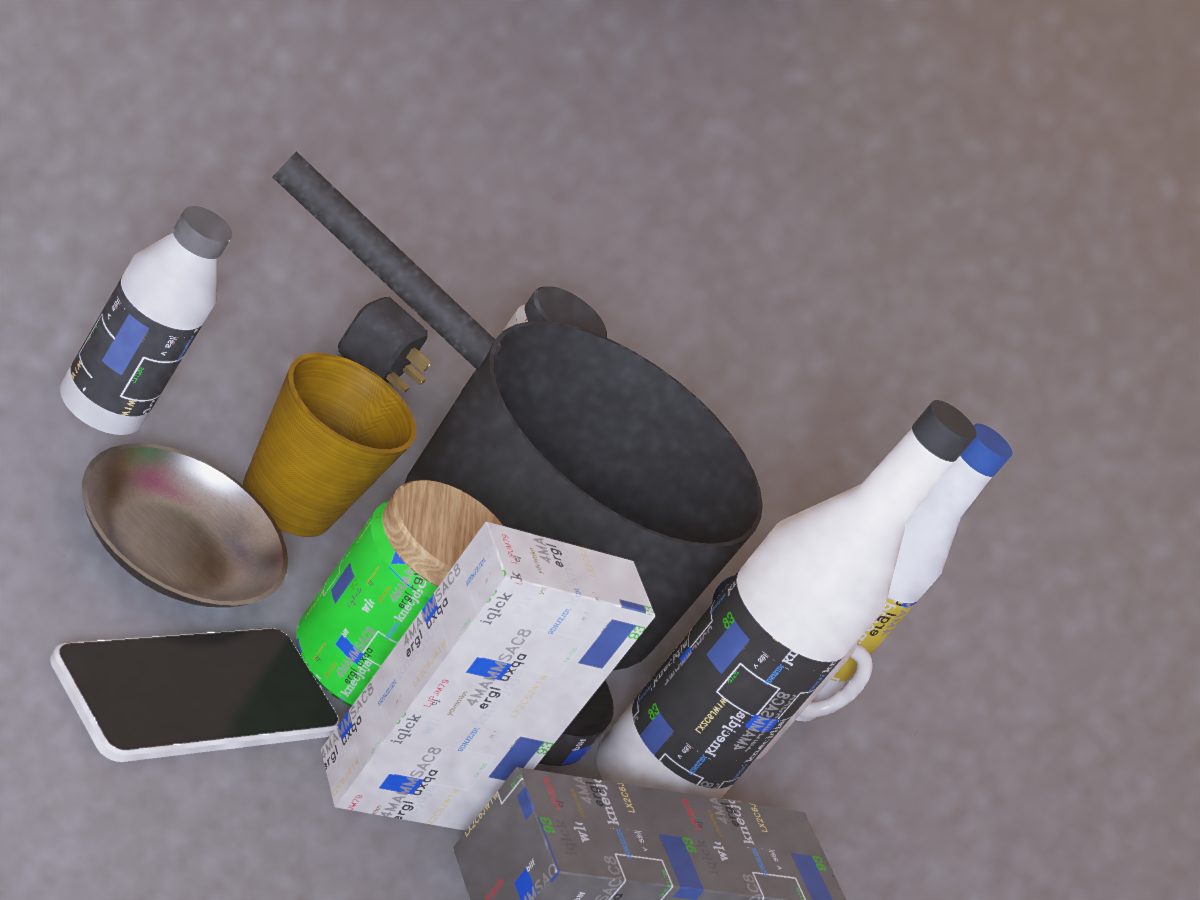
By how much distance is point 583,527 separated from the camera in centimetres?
132.6

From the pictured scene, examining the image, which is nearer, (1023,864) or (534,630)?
(534,630)

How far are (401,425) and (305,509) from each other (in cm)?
7.6

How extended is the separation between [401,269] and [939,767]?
0.51 metres

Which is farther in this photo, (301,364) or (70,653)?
(301,364)

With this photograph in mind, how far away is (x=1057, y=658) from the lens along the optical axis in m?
1.76

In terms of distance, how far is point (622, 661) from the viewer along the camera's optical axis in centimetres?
141.0

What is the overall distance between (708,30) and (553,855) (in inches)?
56.93

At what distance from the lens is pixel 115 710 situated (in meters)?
1.13

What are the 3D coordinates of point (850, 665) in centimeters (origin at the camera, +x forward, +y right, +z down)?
(146.4, 16.2, 13.9)

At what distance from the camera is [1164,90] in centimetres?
335.0

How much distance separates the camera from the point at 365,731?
1168 millimetres

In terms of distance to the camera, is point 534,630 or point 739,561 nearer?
point 534,630

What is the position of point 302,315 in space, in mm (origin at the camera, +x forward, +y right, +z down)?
(1523, -200, -90)

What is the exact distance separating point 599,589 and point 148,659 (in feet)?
0.78

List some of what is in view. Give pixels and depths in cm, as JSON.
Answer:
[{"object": "pot", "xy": [577, 427], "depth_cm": 151.6}, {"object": "phone", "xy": [192, 692], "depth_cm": 116.9}]

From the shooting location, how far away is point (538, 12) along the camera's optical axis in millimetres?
2181

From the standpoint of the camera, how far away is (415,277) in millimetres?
1379
